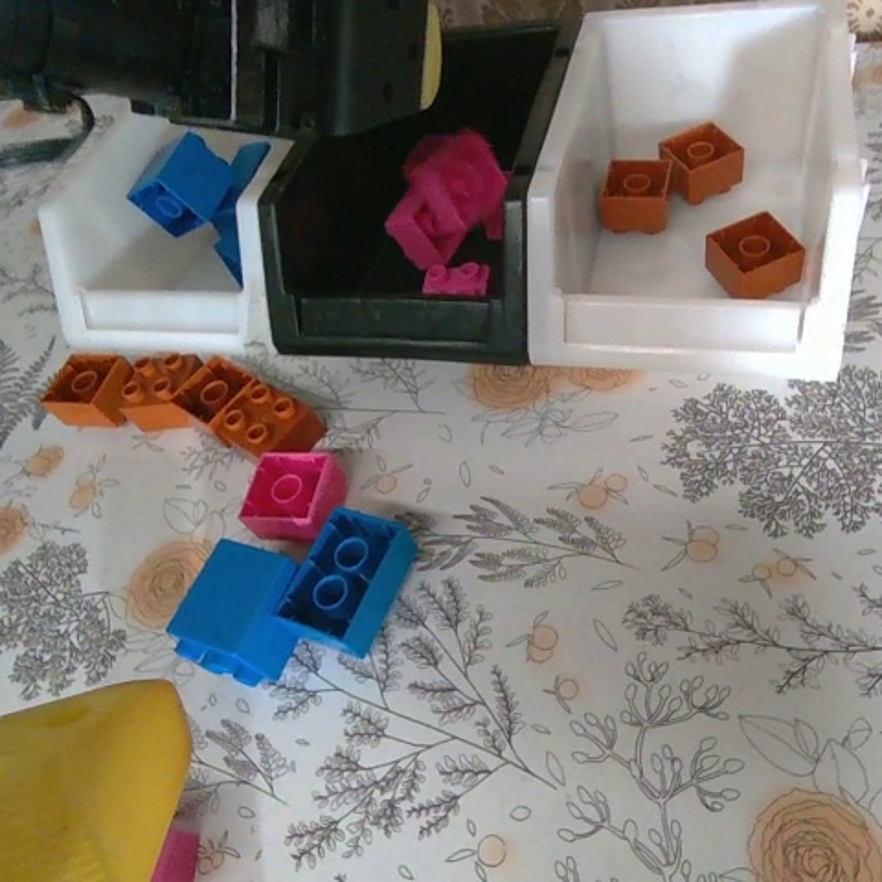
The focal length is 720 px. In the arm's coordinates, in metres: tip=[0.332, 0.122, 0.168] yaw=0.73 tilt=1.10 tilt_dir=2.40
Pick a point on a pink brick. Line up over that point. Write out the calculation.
Pink brick: pixel (298, 487)
Going straight down, the gripper lands at: (634, 863)
Gap right in the image ~ -0.123 m
Gap up in the image ~ 0.137 m
Image right, in the arm's axes = (cos(yaw), sin(yaw)) = (cos(0.73), sin(0.73)) = (0.745, 0.667)
Image up, in the arm's axes = (-sin(yaw), cos(yaw)) = (-0.667, 0.745)
Move = gap right * image right + gap up * image up = -0.123 * (0.745, 0.667) + 0.137 * (-0.667, 0.745) = (-0.183, 0.020) m
New position = tip + move = (0.332, 0.122) + (-0.183, 0.020) = (0.149, 0.142) m
Length of the move = sqrt((-0.183)**2 + 0.020**2) = 0.184 m
Lined up already (within 0.02 m)? 0.184 >= 0.02, so no
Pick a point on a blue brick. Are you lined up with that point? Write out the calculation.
Blue brick: pixel (339, 598)
Going straight down, the gripper lands at: (634, 863)
Gap right in the image ~ -0.100 m
Gap up in the image ~ 0.088 m
Image right, in the arm's axes = (cos(yaw), sin(yaw)) = (cos(0.73), sin(0.73)) = (0.745, 0.667)
Image up, in the arm's axes = (-sin(yaw), cos(yaw)) = (-0.667, 0.745)
Move = gap right * image right + gap up * image up = -0.100 * (0.745, 0.667) + 0.088 * (-0.667, 0.745) = (-0.133, -0.001) m
New position = tip + move = (0.332, 0.122) + (-0.133, -0.001) = (0.199, 0.121) m
Length of the move = sqrt((-0.133)**2 + (-0.001)**2) = 0.133 m
Lined up (within 0.02 m)? 0.133 >= 0.02, so no
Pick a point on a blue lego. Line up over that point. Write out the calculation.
Blue lego: pixel (184, 184)
Going straight down, the gripper lands at: (634, 863)
Gap right in the image ~ -0.199 m
Gap up in the image ~ 0.306 m
Image right, in the arm's axes = (cos(yaw), sin(yaw)) = (cos(0.73), sin(0.73)) = (0.745, 0.667)
Image up, in the arm's axes = (-sin(yaw), cos(yaw)) = (-0.667, 0.745)
Move = gap right * image right + gap up * image up = -0.199 * (0.745, 0.667) + 0.306 * (-0.667, 0.745) = (-0.352, 0.095) m
New position = tip + move = (0.332, 0.122) + (-0.352, 0.095) = (-0.020, 0.217) m
Length of the move = sqrt((-0.352)**2 + 0.095**2) = 0.365 m
Lined up already (within 0.02 m)? 0.365 >= 0.02, so no
